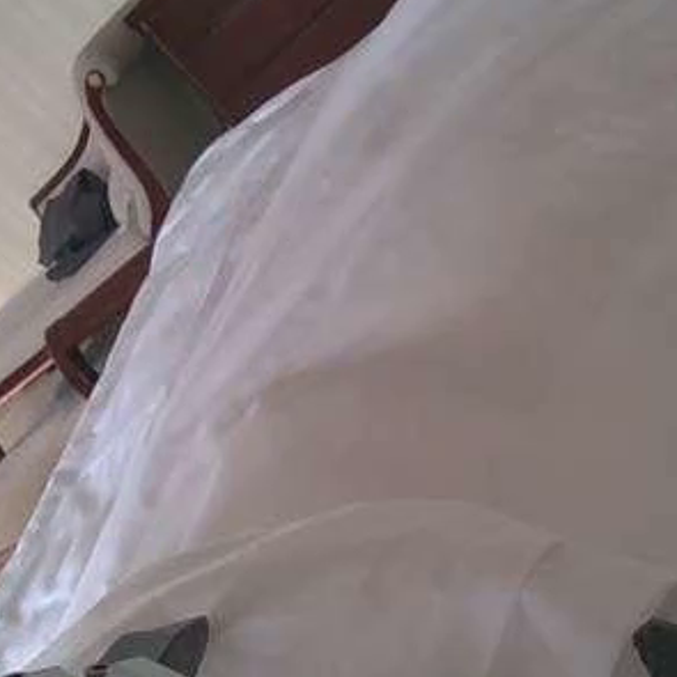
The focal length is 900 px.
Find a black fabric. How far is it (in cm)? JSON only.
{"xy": [76, 228], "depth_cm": 337.7}
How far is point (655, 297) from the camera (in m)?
0.328
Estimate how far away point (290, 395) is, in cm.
45.8
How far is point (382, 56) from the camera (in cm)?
65.0
